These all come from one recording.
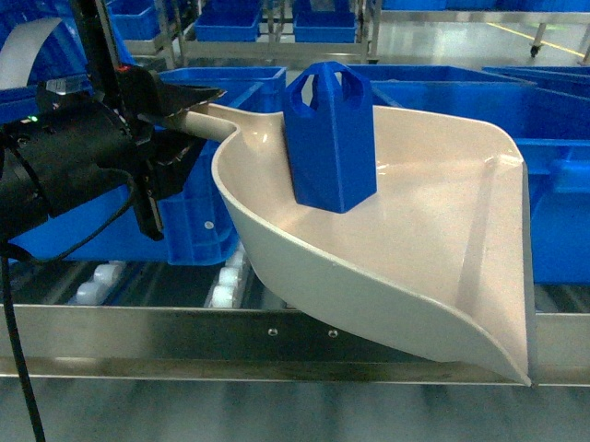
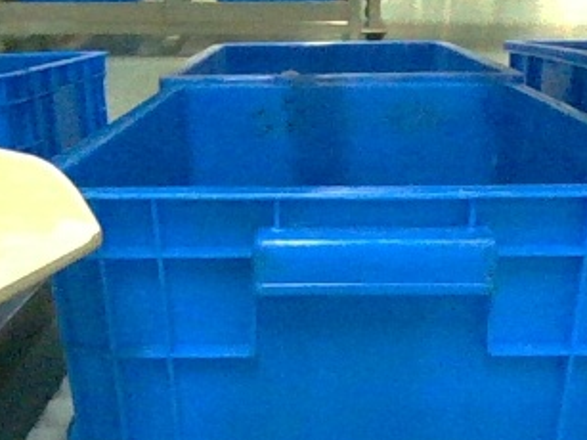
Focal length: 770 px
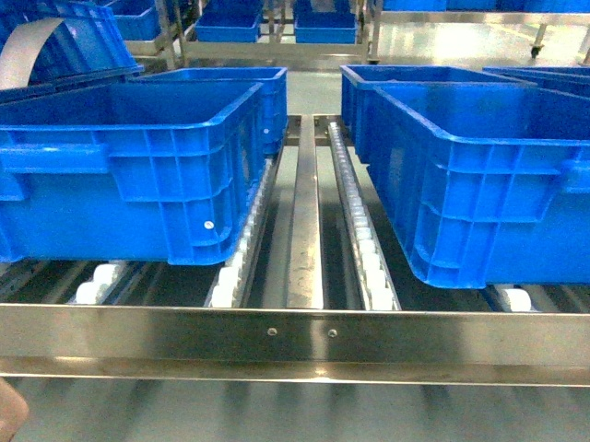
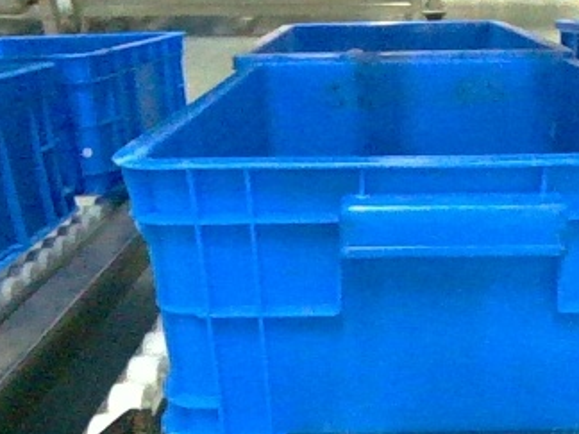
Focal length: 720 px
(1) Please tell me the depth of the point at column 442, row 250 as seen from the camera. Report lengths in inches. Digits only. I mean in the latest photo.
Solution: 12.5
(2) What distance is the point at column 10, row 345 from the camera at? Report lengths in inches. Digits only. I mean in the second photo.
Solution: 22.5
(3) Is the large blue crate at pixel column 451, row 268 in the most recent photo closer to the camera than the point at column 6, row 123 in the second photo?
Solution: Yes.
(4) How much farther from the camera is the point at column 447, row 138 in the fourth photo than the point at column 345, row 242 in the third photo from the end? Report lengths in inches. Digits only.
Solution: 16.5
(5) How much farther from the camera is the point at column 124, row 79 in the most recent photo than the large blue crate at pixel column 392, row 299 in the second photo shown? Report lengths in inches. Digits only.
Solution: 23.1
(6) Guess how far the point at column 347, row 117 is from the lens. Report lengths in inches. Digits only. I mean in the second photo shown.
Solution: 29.4
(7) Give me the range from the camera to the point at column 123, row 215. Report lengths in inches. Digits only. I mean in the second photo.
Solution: 13.2
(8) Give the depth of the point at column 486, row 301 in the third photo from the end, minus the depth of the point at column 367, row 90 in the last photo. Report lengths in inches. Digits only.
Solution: -15.5
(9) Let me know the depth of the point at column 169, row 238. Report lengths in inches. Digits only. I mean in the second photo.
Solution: 13.3
